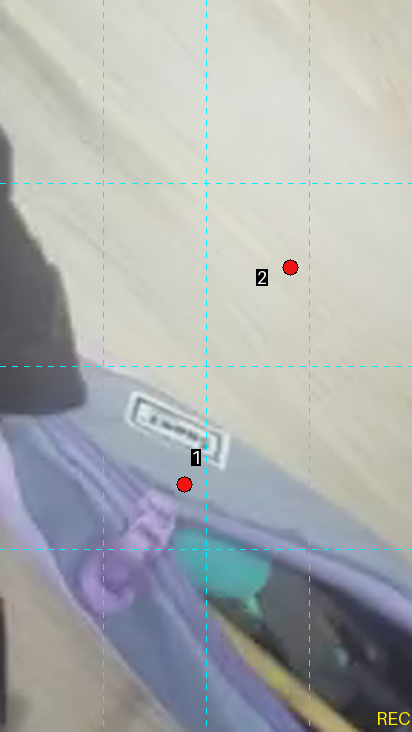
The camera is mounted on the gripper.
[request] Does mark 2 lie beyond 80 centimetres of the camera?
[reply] no
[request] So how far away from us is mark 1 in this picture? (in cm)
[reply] 33.4
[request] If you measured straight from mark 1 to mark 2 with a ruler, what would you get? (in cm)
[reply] 14.7
